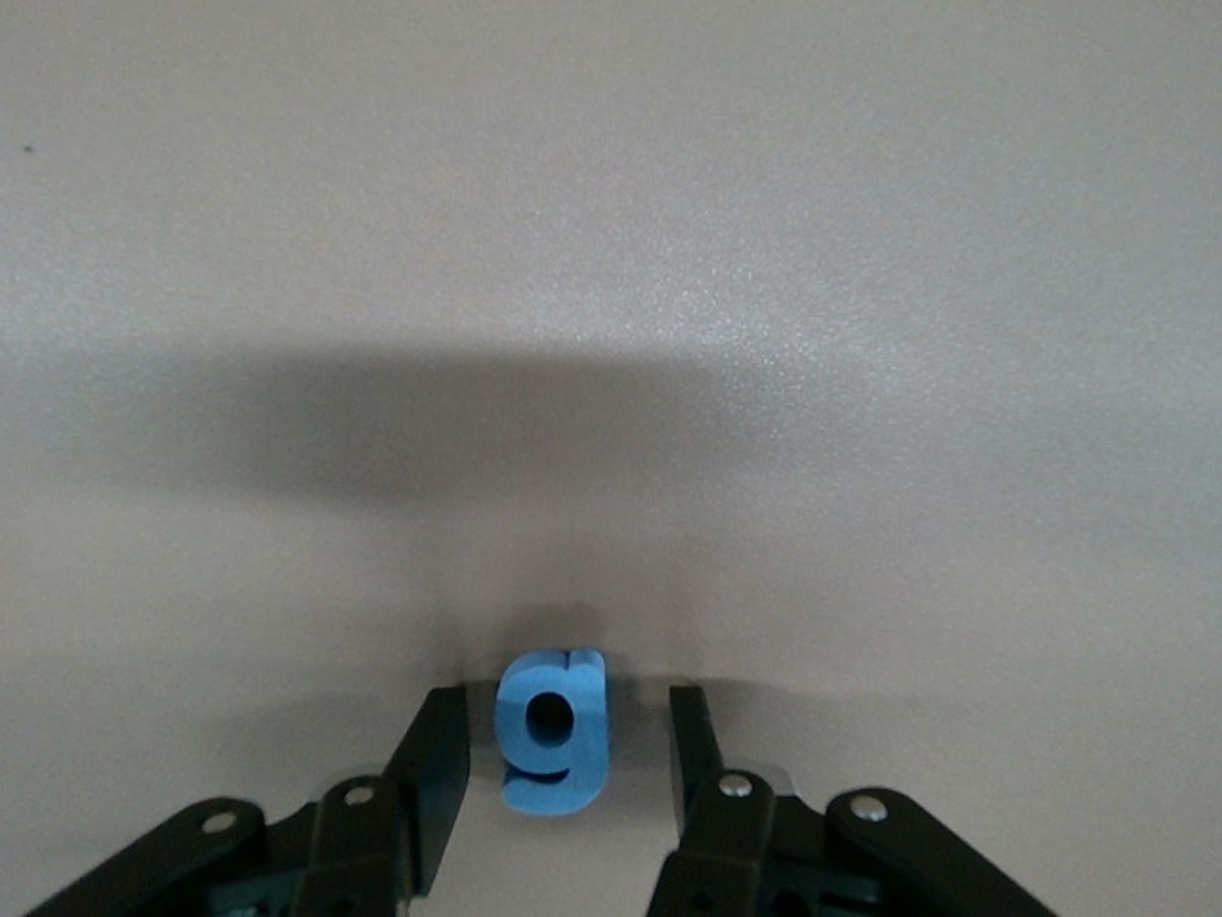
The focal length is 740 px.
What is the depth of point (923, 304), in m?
0.150
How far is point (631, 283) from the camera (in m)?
0.148
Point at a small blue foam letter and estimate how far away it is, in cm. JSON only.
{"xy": [554, 730], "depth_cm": 15.7}
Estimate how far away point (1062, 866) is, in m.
0.162
